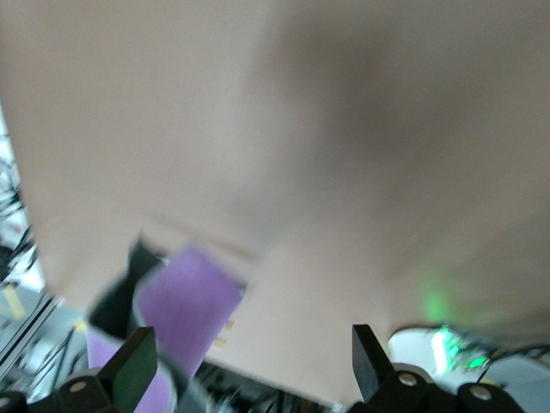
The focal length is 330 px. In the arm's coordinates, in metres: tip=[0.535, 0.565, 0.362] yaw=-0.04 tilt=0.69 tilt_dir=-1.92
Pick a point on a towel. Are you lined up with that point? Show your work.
Towel: pixel (185, 311)
Going straight down, the gripper lands at: (335, 60)
Error right in the picture ≈ -0.079 m
Error up in the picture ≈ -0.095 m
Picture right, in the arm's axes = (cos(yaw), sin(yaw)) = (cos(-0.04), sin(-0.04)) = (0.999, -0.040)
Picture up, in the arm's axes = (-sin(yaw), cos(yaw)) = (0.040, 0.999)
Move = error right × picture right + error up × picture up = -0.079 × (0.999, -0.040) + (-0.095) × (0.040, 0.999) = (-0.083, -0.092) m
New position = tip + move = (0.535, 0.565) + (-0.083, -0.092) = (0.452, 0.473) m
Distance to move = √((-0.083)² + (-0.092)²) = 0.124 m
Lined up (within 0.02 m)? 0.124 ≥ 0.02, so no
